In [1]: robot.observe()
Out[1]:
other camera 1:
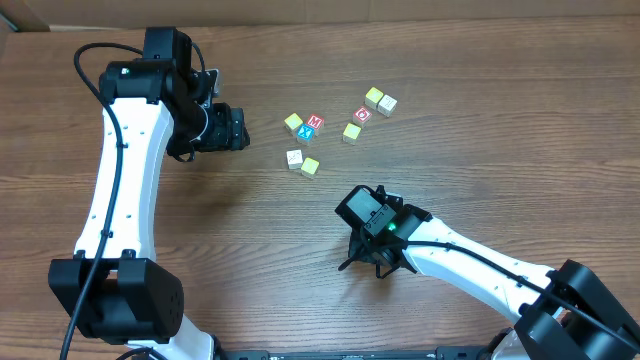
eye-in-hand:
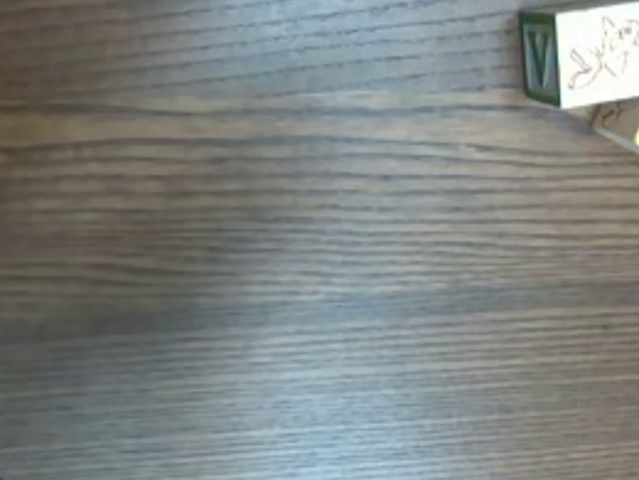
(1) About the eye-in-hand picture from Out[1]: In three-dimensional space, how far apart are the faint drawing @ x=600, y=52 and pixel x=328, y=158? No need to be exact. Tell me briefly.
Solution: Close to 95 mm.
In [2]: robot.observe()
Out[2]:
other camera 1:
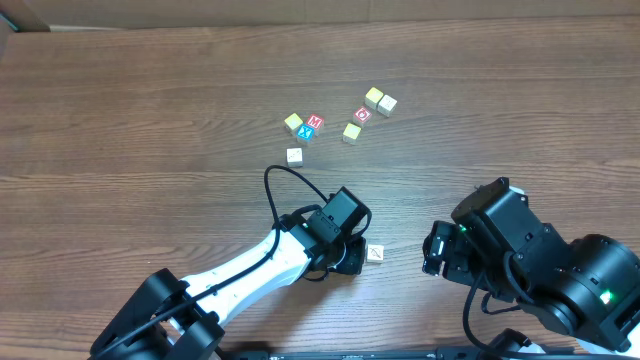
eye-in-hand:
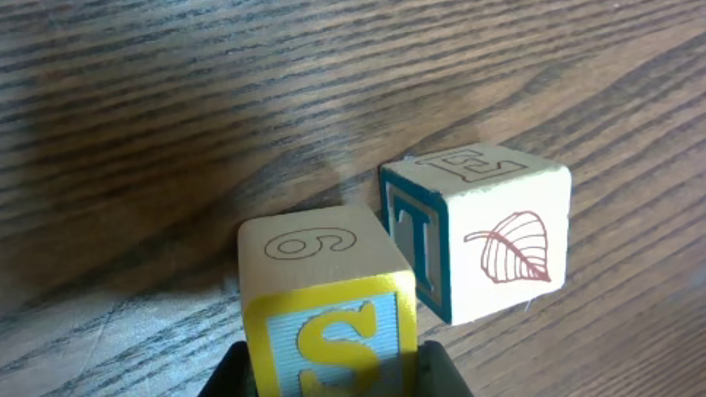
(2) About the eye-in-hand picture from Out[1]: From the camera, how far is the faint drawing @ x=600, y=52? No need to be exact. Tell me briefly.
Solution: Close to 246 mm.
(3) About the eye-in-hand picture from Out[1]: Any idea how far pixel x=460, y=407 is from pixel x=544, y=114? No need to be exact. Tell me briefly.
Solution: My estimate is 115 mm.
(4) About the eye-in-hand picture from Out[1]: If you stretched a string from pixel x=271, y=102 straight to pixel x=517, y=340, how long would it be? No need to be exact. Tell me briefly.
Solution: 130 mm
